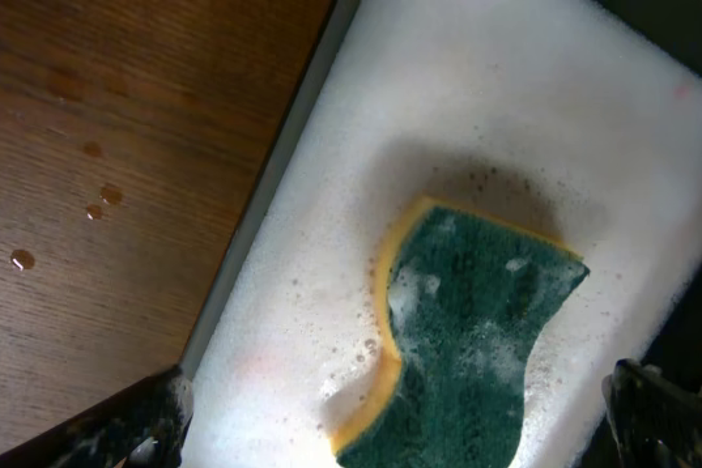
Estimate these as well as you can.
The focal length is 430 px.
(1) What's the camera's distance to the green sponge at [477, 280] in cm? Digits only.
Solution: 15.4
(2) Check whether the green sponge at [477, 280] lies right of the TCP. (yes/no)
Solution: yes
